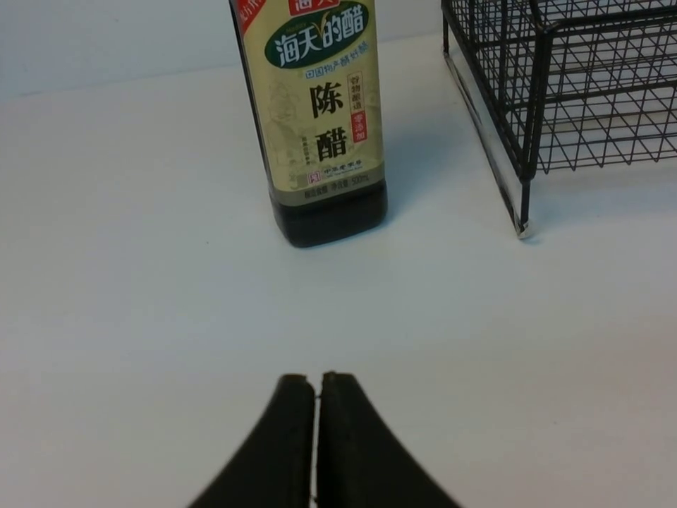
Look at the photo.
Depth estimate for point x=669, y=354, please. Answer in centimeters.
29.3 cm from the camera.
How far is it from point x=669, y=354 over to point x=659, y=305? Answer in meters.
Looks like 0.030 m.
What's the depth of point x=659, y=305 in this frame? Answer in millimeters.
I'd estimate 315 mm.
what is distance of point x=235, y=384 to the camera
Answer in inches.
Its depth is about 11.9 in.
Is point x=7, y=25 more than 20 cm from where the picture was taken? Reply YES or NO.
YES
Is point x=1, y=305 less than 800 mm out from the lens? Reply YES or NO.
YES
